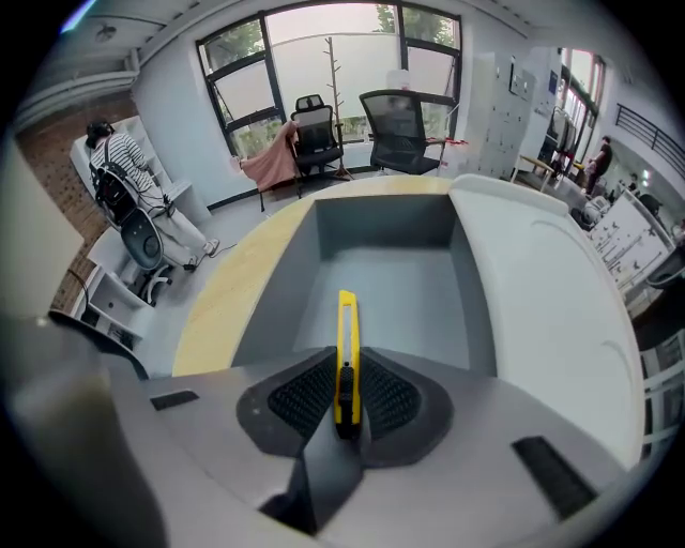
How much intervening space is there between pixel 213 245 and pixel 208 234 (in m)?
0.50

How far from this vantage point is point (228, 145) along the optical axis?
1816 mm

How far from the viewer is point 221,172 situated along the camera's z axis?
6.367ft

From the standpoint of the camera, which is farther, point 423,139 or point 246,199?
point 246,199

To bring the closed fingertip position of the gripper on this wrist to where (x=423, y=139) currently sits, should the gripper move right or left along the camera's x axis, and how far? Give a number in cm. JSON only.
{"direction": "right", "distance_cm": 53.3}

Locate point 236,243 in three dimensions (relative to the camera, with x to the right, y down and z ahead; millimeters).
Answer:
(-1173, -287, 1540)

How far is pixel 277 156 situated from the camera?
140.6 centimetres

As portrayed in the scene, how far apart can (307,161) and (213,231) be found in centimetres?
154.5

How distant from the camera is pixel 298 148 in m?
1.80

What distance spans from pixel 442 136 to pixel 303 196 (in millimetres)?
2565

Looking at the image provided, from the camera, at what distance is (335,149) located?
160.2 centimetres

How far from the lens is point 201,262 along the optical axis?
145.6cm

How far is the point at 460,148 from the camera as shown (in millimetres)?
1634

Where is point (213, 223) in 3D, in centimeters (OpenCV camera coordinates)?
(-195.2, -69.8, 196.9)

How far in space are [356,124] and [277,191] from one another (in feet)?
5.14

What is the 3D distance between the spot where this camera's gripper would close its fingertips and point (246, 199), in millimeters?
2874

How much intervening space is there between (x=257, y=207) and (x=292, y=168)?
0.76 m

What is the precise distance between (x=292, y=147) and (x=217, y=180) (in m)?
1.49

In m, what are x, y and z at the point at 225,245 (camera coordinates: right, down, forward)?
(-1.337, -0.274, 1.559)

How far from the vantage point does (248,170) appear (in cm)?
145.5

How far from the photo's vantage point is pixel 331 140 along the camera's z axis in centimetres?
177.2
